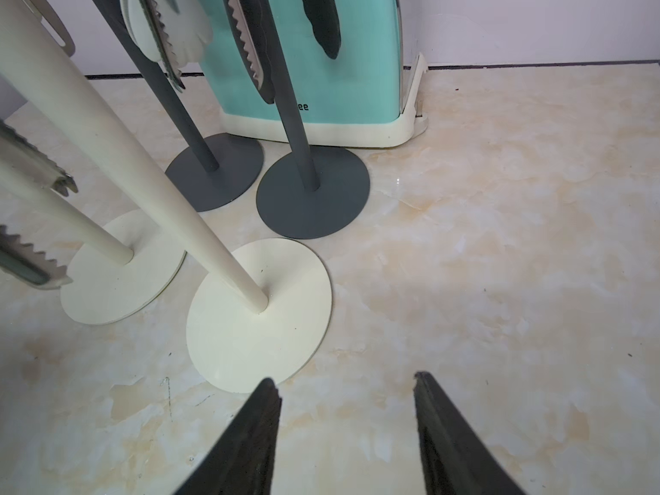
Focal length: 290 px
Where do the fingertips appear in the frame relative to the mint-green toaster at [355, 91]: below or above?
Below.
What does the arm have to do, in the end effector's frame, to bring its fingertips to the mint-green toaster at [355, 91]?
0.3in to the right / 2.8in up / 11.1in forward.
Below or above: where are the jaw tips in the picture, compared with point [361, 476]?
Above.
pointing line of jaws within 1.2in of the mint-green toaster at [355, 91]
No.
